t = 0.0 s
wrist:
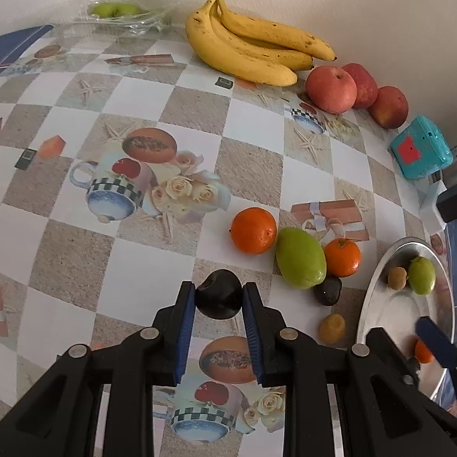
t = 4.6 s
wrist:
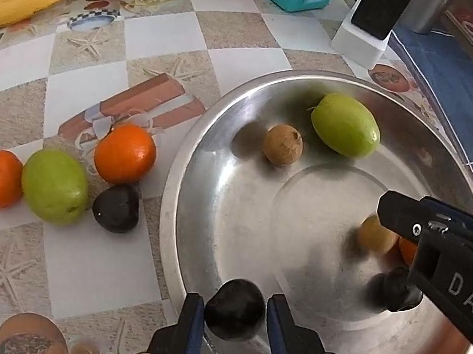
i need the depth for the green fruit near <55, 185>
14.1 cm
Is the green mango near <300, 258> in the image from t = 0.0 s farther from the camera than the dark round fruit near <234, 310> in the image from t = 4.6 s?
yep
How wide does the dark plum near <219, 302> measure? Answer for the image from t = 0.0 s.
2.7 cm
